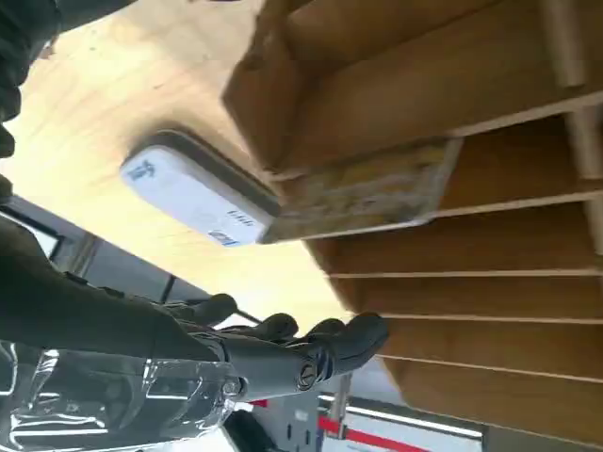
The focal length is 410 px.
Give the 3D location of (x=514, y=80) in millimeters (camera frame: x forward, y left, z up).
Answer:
(110, -57, 39)

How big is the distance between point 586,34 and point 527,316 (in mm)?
90

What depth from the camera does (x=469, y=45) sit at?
0.130 metres

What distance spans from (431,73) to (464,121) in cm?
3.0

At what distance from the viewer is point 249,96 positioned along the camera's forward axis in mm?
152

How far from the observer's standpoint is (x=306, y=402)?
1.517m

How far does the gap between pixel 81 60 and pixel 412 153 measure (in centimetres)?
22.1

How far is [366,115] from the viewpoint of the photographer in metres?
0.142

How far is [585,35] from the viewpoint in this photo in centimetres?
10.1

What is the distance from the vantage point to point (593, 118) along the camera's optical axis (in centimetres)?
10.0

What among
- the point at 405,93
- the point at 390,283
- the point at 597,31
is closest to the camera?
the point at 597,31

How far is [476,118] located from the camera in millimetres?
111

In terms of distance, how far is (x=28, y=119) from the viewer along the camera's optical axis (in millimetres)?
314

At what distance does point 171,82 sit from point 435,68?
16.6 cm

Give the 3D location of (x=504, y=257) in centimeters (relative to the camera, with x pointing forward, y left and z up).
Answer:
(13.6, -6.7, -1.0)

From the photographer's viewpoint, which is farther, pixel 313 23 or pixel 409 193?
pixel 313 23
